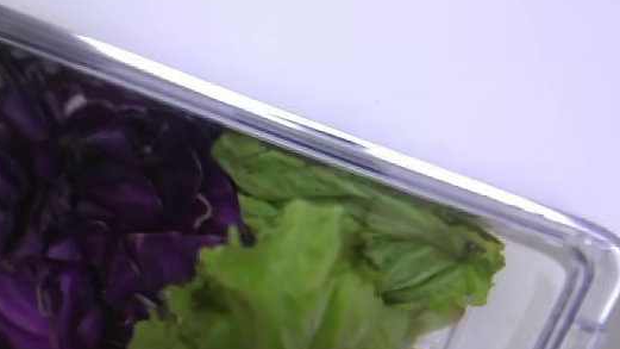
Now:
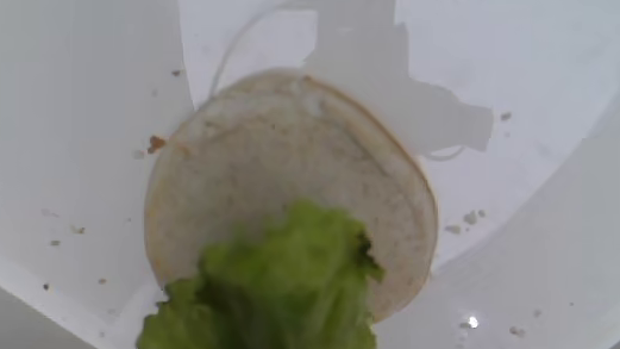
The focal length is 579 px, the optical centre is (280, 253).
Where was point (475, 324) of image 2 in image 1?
out of view
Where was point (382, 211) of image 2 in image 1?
out of view
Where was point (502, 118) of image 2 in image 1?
out of view
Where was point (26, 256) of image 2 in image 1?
out of view
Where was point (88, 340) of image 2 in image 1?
out of view
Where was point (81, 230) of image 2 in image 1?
out of view
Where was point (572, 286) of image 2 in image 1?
out of view
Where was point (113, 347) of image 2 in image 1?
out of view
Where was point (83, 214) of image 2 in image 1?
out of view
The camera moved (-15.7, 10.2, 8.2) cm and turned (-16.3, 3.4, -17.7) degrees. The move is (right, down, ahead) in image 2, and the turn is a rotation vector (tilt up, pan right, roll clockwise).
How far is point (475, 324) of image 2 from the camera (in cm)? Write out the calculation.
Same point in image 1: out of view, so can't triangulate
Estimated depth ≈ 19.9 cm
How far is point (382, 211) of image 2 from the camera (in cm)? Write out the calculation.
Same point in image 1: out of view, so can't triangulate
Estimated depth ≈ 17.1 cm
